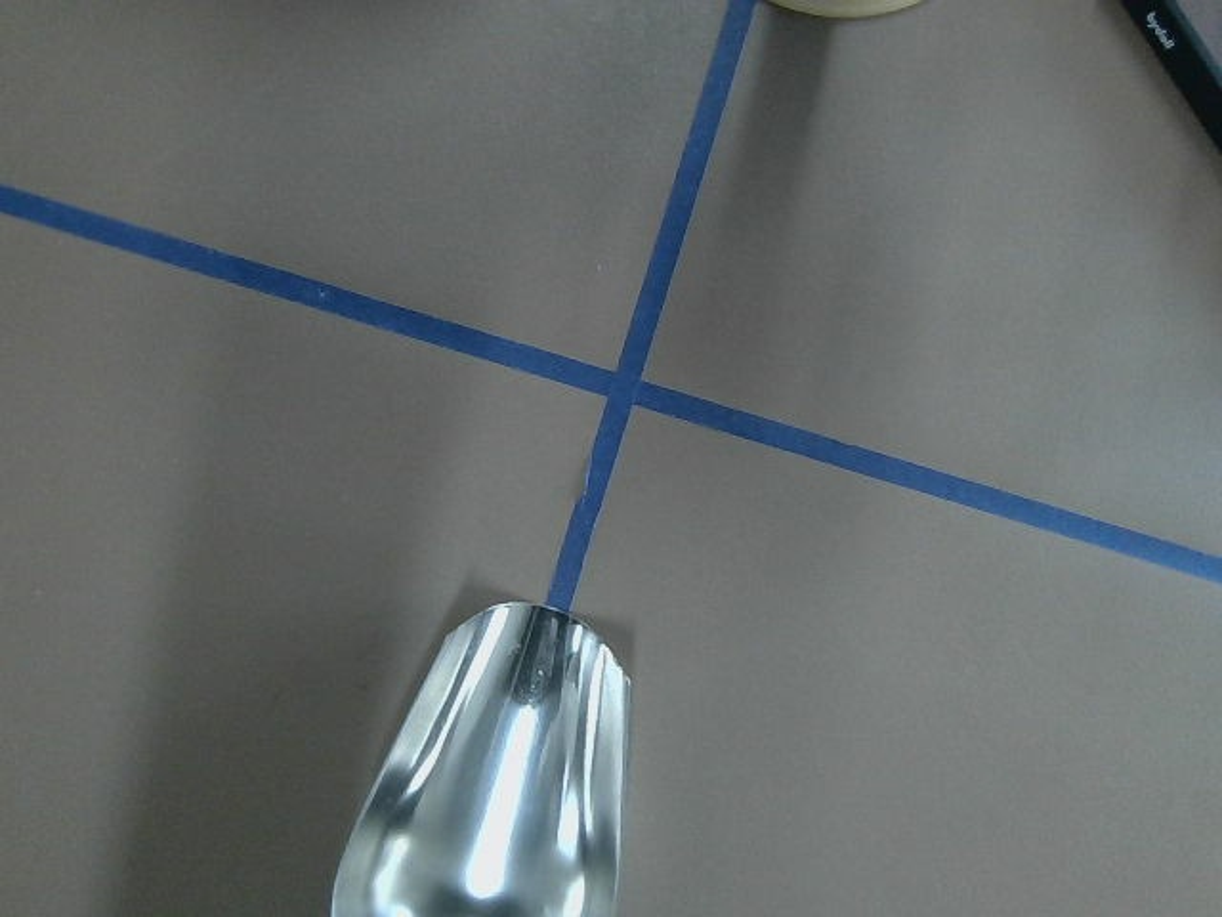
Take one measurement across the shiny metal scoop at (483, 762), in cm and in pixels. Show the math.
Physical size ≈ 8.8 cm
Edges: (388, 756), (624, 772)
Size in the image = √((624 - 388)² + (772 - 756)²) = 237 px
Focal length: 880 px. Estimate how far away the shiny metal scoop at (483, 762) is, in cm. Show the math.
Distance = focal length · physical size / size in the image = 880 · 8.8 / 237 = 32.7 cm
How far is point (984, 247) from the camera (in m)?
0.349
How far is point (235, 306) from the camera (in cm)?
32.7
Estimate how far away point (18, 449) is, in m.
0.323
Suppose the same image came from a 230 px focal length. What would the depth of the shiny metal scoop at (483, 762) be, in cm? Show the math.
Distance = focal length · physical size / size in the image = 230 · 8.8 / 237 = 8.5 cm
